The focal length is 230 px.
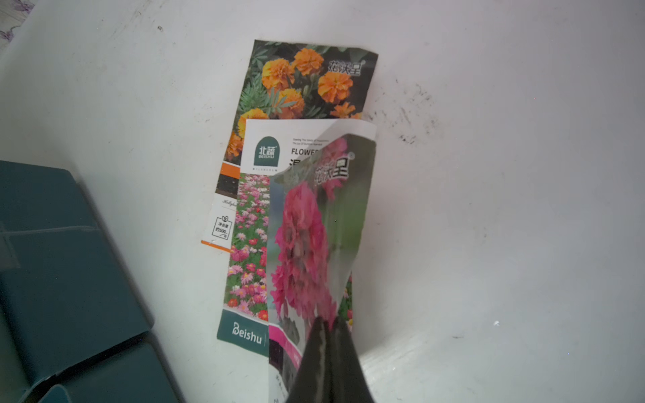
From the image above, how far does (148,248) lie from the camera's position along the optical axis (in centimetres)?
22.3

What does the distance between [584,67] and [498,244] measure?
0.110 m

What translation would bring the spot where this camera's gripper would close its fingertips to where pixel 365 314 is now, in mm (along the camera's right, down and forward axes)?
(30, 25, 66)

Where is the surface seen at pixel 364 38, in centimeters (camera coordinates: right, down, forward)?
(3.2, -11.5, 17.2)

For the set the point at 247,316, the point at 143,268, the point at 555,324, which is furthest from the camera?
the point at 143,268

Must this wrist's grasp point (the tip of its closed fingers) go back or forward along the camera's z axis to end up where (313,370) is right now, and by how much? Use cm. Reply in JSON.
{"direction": "back", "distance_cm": 2.8}

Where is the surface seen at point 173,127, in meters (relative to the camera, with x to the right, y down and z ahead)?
(-0.147, -0.067, 0.222)

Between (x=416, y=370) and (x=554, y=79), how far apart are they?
0.192m

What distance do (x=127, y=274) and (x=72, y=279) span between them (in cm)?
4.2

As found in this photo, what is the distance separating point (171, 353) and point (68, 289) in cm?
9.6

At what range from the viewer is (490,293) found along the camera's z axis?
14.0 centimetres

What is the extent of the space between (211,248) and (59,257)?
12.6 centimetres

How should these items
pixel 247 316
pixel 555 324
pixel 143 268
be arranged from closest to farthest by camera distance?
pixel 555 324 < pixel 247 316 < pixel 143 268

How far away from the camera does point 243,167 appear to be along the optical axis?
0.194m

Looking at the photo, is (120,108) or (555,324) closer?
(555,324)

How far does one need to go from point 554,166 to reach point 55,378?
1.138 ft

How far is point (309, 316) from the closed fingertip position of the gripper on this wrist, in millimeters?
8

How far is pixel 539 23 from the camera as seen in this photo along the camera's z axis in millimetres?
141

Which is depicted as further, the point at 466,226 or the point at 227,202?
the point at 227,202

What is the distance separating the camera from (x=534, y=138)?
0.138 meters

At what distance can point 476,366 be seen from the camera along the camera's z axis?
0.462ft

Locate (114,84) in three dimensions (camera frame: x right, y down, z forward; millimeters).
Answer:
(-232, -120, 251)

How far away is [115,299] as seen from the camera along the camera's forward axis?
0.667ft

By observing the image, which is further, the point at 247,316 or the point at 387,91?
the point at 247,316

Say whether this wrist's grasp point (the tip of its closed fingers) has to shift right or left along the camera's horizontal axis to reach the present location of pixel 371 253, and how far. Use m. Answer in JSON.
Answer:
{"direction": "right", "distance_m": 0.034}

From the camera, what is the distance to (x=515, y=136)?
0.141 meters

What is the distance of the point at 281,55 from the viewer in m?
0.189
